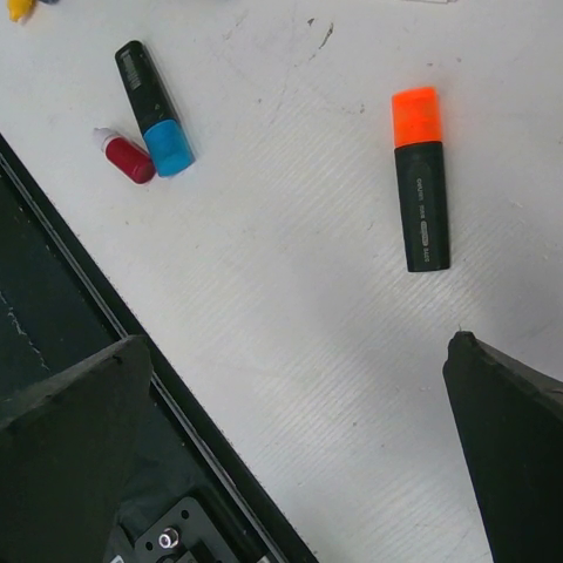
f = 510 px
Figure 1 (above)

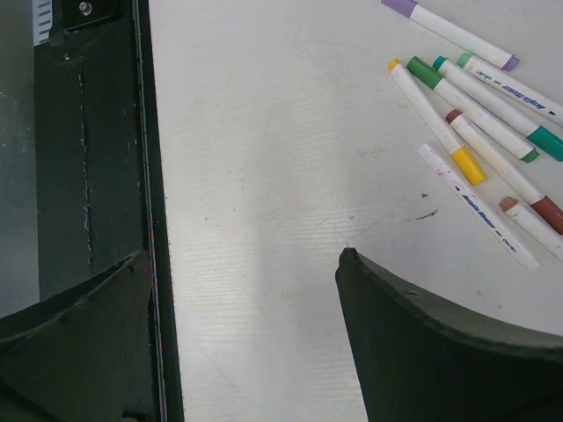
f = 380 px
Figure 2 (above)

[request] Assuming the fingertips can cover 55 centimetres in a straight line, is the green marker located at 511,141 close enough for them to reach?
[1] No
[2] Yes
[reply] [2]
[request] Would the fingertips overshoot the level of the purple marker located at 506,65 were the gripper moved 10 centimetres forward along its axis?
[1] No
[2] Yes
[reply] [1]
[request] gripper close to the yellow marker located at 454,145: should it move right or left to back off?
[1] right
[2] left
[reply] [2]
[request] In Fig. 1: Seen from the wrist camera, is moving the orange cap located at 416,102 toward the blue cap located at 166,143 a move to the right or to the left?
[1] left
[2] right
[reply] [1]
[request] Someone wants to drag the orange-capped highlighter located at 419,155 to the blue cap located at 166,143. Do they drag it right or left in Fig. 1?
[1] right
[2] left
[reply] [2]
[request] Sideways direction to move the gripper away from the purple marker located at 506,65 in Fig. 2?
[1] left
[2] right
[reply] [1]
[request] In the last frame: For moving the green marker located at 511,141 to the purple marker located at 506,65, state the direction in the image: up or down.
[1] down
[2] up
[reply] [2]
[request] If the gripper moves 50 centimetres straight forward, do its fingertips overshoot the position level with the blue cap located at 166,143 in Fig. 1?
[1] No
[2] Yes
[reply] [2]
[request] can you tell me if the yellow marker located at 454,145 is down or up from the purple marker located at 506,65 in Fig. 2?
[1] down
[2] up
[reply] [1]
